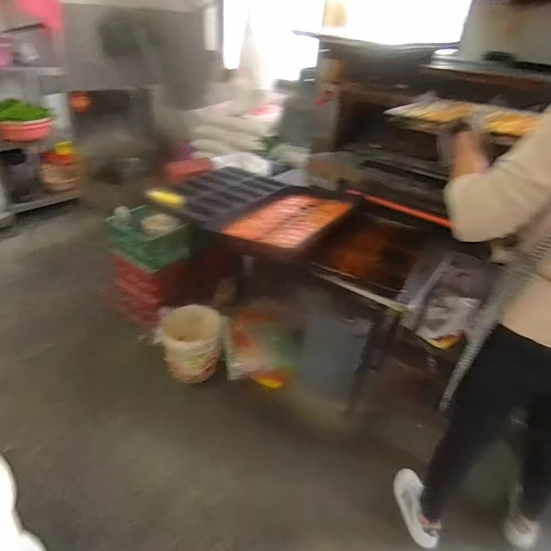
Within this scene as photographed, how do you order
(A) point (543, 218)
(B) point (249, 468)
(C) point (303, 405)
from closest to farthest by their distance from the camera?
(A) point (543, 218)
(B) point (249, 468)
(C) point (303, 405)

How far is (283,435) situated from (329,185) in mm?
1148

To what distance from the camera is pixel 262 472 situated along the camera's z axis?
1471 millimetres

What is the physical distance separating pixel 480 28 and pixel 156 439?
8.838ft

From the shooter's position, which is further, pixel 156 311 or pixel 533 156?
pixel 156 311

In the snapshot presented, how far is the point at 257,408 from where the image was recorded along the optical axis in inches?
70.85

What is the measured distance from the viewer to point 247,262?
2.465 metres

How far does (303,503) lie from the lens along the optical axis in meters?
1.361

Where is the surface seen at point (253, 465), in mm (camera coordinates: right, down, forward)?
(-86, 740, 1504)

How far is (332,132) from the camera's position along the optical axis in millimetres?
1955

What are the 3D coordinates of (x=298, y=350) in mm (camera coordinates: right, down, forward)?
(108, 361, 1849)

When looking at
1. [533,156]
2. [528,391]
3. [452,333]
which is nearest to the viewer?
[533,156]

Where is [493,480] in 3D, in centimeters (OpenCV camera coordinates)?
(74.8, 70.3, 132.1)

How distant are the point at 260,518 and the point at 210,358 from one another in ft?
2.155

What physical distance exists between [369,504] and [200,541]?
0.597 meters

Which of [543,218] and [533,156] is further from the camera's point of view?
[543,218]

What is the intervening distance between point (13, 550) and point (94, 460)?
0.724m

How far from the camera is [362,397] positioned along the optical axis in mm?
1591

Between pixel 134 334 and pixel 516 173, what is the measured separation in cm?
197.4

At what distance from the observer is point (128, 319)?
219.8 centimetres

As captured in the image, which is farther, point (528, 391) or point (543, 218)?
point (528, 391)

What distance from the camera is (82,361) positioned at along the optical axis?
5.489 ft

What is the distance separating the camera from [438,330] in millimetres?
2026
